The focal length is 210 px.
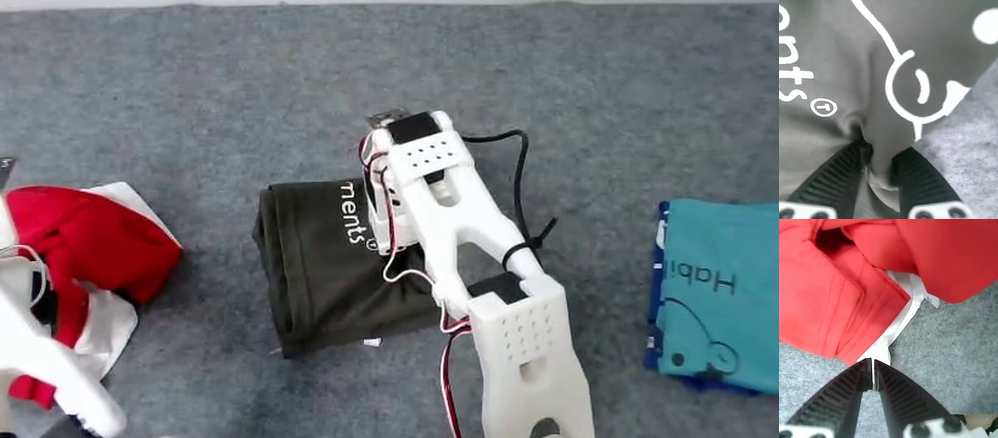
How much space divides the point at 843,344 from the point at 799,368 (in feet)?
0.23

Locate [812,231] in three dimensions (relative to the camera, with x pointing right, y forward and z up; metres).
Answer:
(-0.037, 0.101, 0.048)

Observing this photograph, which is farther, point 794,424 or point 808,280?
point 808,280

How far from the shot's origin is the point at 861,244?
10.9 centimetres

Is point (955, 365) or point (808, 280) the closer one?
point (808, 280)

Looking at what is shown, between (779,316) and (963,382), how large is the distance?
7.37 inches

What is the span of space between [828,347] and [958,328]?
0.404 feet

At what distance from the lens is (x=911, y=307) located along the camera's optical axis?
0.600 feet

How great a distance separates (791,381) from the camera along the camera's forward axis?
0.22 meters

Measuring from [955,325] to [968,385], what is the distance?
7.1 cm

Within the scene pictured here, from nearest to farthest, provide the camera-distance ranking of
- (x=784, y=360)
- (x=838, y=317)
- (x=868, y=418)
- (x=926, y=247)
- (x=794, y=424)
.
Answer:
(x=794, y=424) → (x=926, y=247) → (x=838, y=317) → (x=784, y=360) → (x=868, y=418)

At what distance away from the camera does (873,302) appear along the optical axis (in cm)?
13.0

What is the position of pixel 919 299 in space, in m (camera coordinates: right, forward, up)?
(0.027, 0.181, 0.025)

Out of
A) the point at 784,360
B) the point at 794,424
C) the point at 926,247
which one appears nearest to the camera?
the point at 794,424

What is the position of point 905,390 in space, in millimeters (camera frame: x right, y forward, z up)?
(8, 100, -30)

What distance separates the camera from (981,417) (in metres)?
0.24

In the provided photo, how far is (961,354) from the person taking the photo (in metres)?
0.21

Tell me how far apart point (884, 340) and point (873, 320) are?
1.52 inches

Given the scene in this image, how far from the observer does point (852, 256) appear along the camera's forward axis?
4.46 inches

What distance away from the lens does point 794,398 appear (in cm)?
22.9

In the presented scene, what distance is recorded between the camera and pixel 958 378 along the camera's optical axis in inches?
8.68

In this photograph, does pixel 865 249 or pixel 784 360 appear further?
pixel 784 360

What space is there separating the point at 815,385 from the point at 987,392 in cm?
18.7
